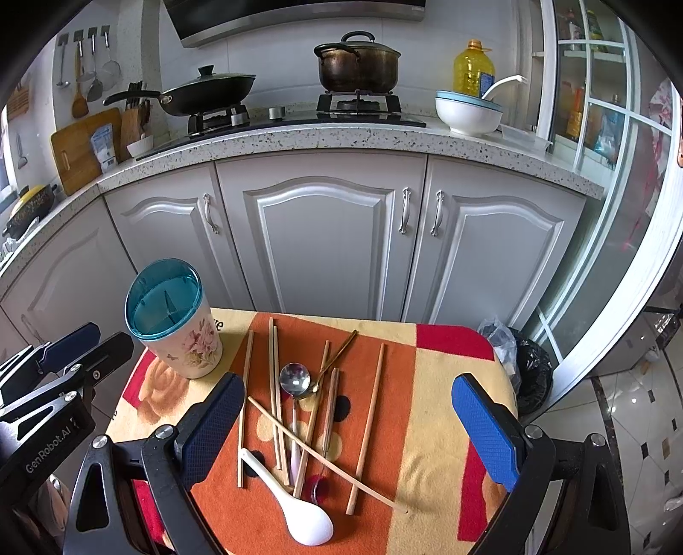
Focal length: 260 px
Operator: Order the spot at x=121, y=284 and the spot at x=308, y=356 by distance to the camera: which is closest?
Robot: The spot at x=308, y=356 is in front.
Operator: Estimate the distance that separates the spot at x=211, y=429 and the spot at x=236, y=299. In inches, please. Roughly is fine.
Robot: I get 29 inches.
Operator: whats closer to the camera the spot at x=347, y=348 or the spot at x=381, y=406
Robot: That would be the spot at x=381, y=406.
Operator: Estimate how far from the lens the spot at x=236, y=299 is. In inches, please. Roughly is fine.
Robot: About 30 inches from the camera.
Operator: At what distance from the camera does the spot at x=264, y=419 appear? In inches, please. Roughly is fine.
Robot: It's 12 inches away.
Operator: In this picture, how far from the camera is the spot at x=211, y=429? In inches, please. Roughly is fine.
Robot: Depth: 3 inches.
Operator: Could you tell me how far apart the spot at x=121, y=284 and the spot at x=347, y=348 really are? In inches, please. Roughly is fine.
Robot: roughly 32 inches
